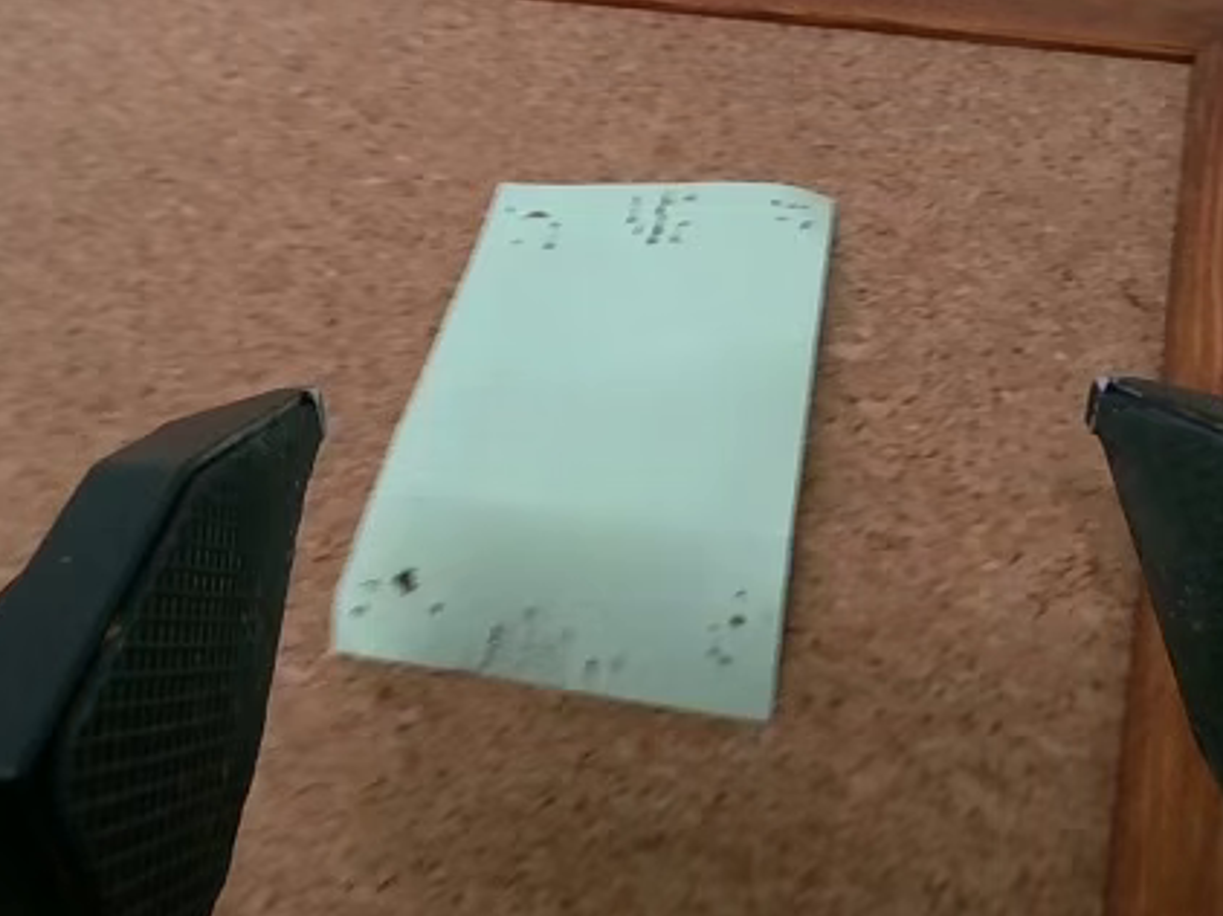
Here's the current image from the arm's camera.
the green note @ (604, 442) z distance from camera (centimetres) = 14
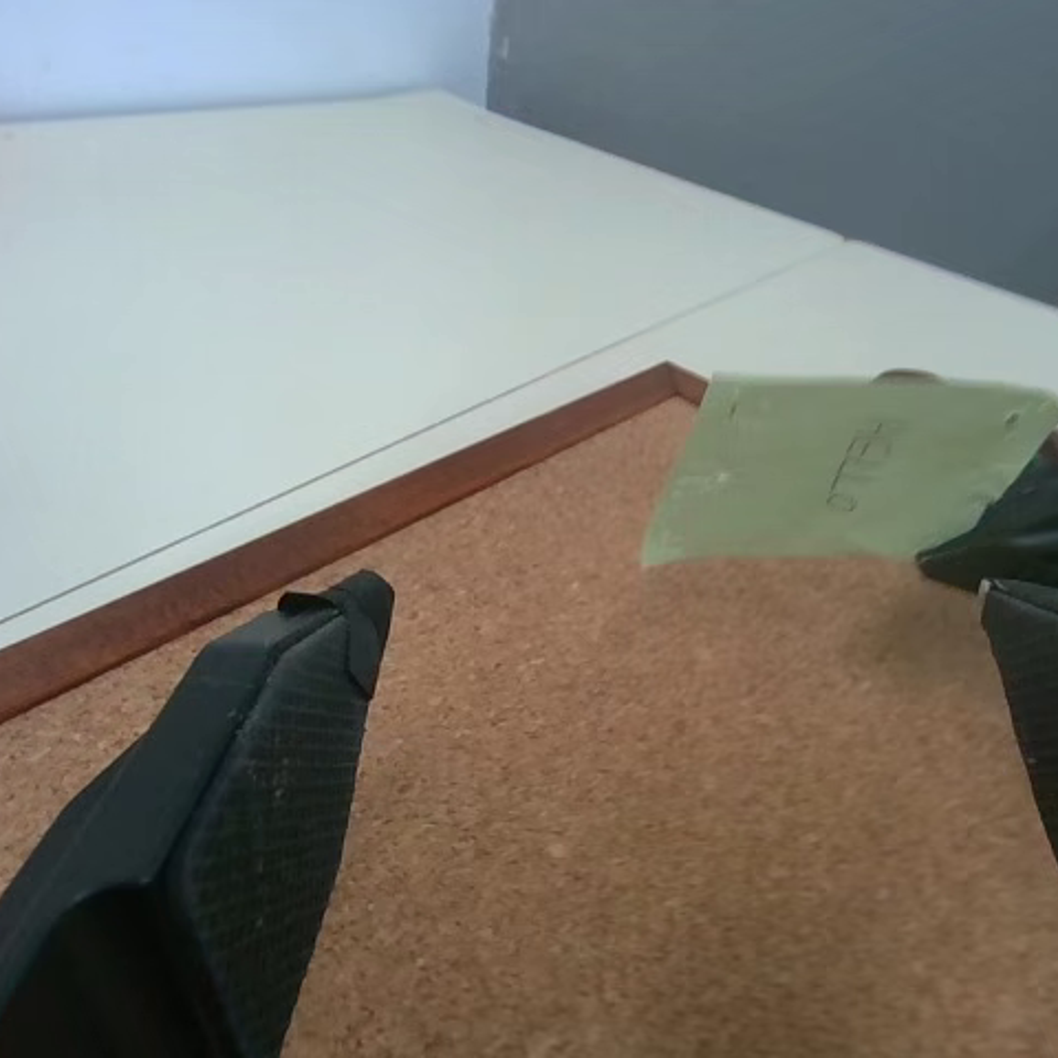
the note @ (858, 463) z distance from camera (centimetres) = 18
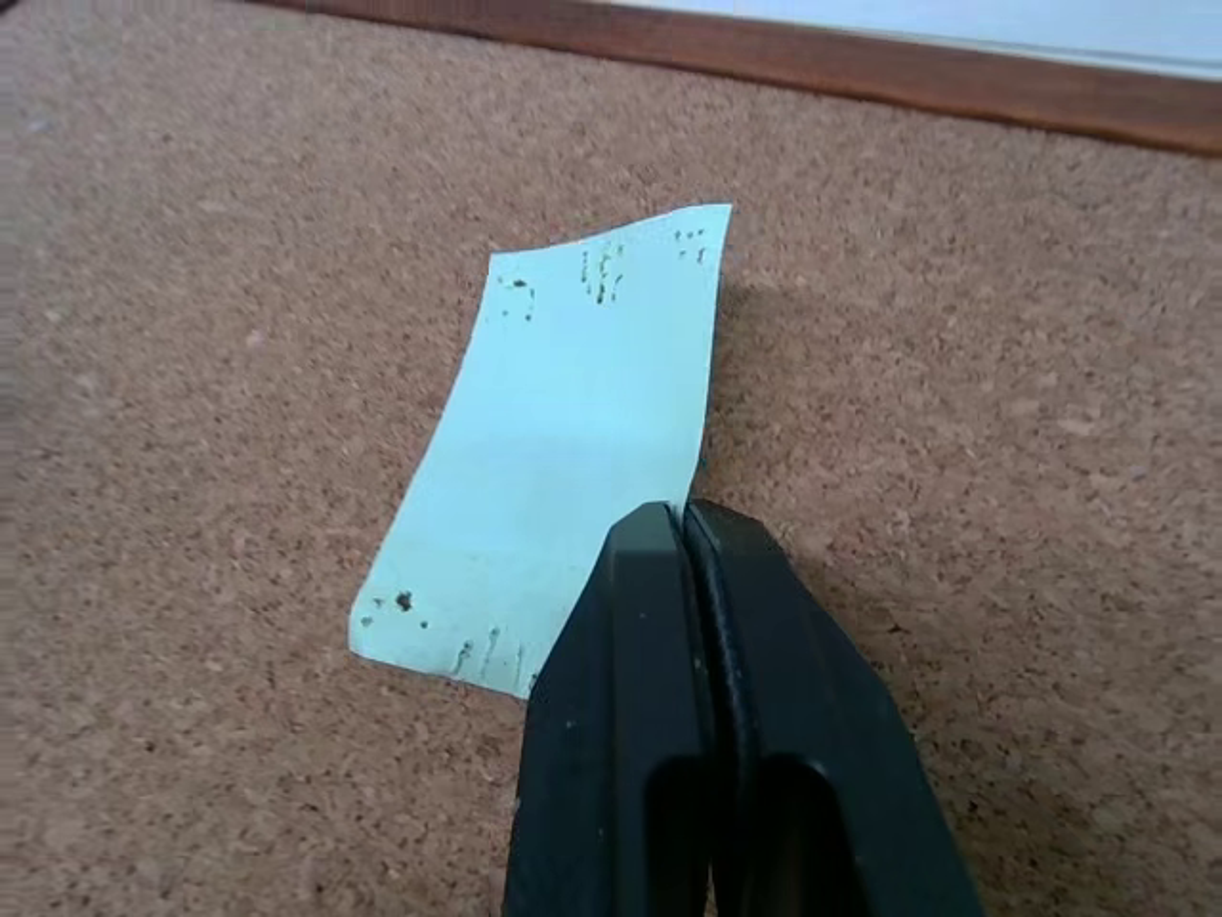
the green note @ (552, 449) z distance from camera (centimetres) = 12
